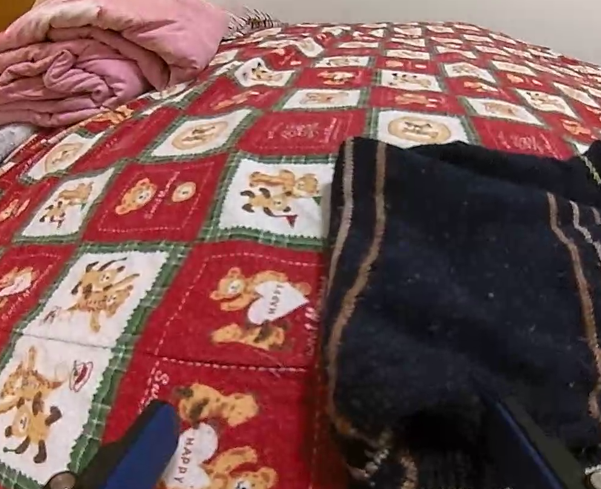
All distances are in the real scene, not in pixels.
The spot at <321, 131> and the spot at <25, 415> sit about 281mm from each other.
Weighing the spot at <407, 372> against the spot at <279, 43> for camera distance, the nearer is the spot at <407, 372>.
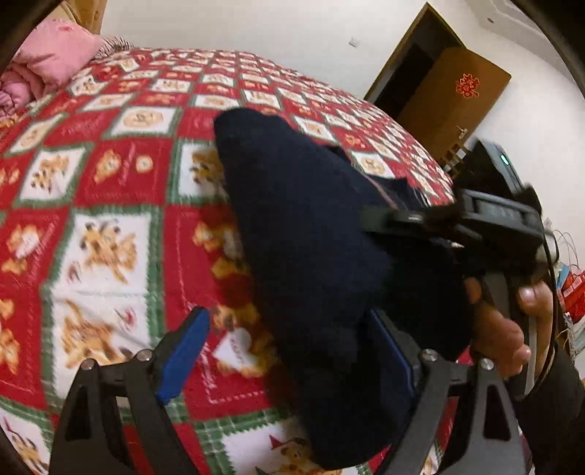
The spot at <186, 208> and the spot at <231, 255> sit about 56mm from each other.
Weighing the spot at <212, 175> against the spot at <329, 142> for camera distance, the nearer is the spot at <212, 175>.
